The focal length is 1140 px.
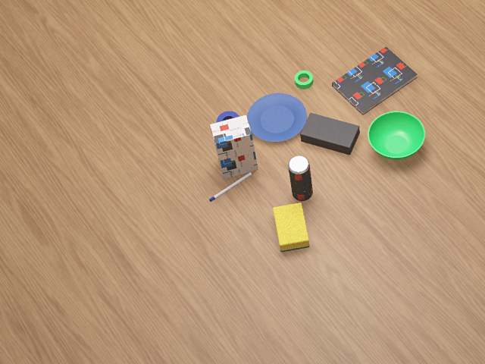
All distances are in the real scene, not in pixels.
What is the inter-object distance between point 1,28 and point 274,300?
1219 mm

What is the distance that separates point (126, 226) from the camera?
2.893 m

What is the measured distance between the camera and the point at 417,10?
124.80 inches

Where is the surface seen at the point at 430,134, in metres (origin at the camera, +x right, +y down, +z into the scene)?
(0.485, -0.123, 2.939)

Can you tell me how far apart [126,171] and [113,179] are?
0.041 metres

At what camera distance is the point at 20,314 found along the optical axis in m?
2.790

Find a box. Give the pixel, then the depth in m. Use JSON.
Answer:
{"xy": [330, 133], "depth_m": 2.934}

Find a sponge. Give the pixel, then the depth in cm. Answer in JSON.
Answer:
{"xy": [291, 227], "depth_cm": 279.4}

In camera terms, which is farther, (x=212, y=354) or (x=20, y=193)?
(x=20, y=193)

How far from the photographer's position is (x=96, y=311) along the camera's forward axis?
277.0 cm

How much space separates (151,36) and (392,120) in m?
0.752

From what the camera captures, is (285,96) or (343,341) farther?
(285,96)

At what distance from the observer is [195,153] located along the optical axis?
2.991m

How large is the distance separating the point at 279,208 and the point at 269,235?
7.1 centimetres

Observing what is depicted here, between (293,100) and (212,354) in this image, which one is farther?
(293,100)

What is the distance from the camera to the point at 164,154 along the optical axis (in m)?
3.002

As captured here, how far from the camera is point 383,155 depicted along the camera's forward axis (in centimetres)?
286.2

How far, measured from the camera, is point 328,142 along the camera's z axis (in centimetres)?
292.4

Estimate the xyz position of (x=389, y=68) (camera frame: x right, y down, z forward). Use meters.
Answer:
(0.394, -0.304, 3.052)
